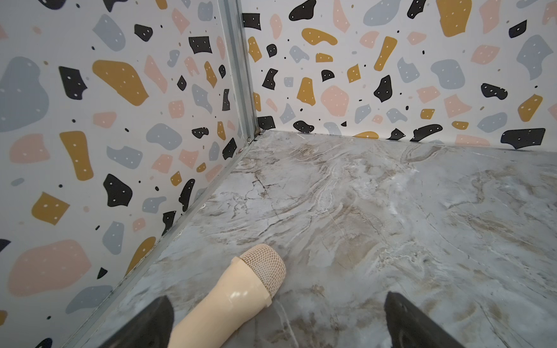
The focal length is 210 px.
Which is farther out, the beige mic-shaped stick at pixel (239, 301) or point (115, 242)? point (115, 242)
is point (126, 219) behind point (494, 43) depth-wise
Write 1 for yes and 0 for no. 0
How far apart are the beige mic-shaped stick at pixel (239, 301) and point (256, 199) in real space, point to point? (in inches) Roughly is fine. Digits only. 6
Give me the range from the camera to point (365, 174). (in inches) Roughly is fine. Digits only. 13
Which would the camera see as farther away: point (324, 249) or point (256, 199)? point (256, 199)
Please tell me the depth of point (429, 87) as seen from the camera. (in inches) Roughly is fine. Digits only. 15
